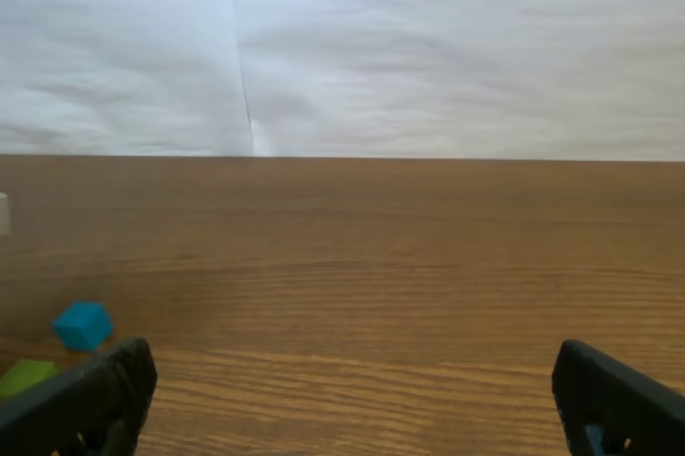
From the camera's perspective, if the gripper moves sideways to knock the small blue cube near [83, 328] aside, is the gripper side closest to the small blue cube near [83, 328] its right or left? Left.
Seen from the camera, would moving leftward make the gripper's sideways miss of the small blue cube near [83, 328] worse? No.
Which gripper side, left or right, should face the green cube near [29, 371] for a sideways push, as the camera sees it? Left.
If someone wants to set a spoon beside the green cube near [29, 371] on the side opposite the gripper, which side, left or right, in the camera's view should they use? Left.
